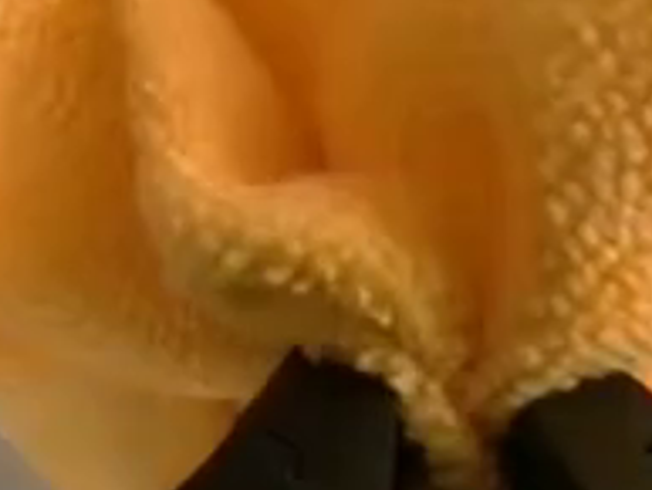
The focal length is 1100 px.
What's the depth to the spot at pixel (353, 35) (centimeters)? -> 10.5
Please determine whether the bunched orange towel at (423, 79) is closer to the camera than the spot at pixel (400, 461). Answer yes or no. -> No
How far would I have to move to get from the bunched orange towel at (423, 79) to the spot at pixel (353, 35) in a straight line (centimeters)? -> 1.1
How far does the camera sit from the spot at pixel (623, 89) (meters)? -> 0.086
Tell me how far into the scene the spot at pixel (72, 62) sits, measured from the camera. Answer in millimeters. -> 108
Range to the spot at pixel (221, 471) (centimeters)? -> 6.9
